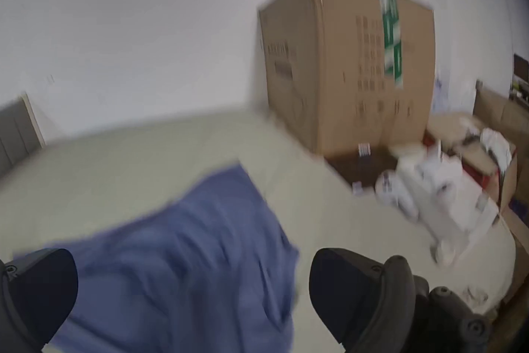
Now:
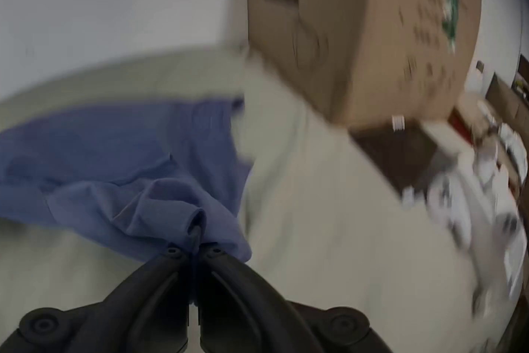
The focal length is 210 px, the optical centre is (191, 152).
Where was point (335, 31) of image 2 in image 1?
[309, 97]
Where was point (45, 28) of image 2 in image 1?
[118, 84]
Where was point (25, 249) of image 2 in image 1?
[136, 208]
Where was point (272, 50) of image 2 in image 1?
[282, 109]
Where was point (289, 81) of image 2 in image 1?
[291, 129]
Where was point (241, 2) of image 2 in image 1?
[261, 73]
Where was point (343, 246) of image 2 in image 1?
[308, 200]
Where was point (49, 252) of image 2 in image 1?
[155, 207]
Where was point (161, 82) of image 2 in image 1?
[209, 132]
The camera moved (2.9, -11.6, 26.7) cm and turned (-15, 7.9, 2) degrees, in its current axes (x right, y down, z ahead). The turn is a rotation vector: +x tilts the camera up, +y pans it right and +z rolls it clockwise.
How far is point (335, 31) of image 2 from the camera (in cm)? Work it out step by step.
In image 1: (309, 97)
Lens distortion: too large to triangulate
Estimated depth ≈ 25.6 cm
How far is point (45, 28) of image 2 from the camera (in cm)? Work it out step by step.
In image 1: (118, 84)
Lens distortion: too large to triangulate
Estimated depth ≈ 62.6 cm
